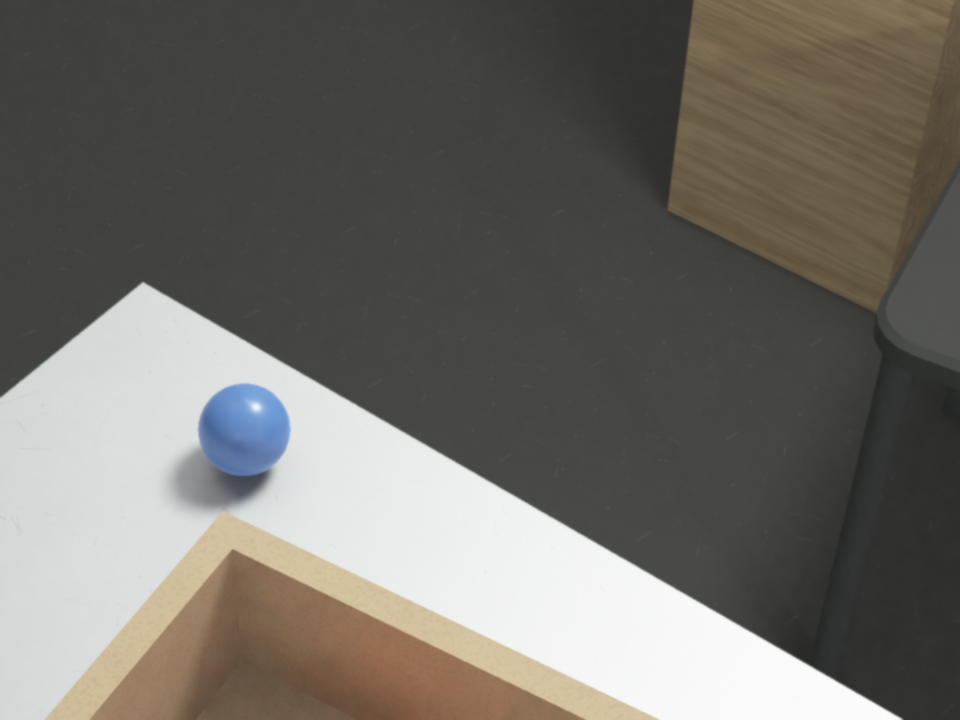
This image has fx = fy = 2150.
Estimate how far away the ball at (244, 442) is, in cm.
91.1
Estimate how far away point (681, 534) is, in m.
2.092
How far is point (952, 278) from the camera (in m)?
1.685
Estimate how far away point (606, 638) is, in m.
0.879
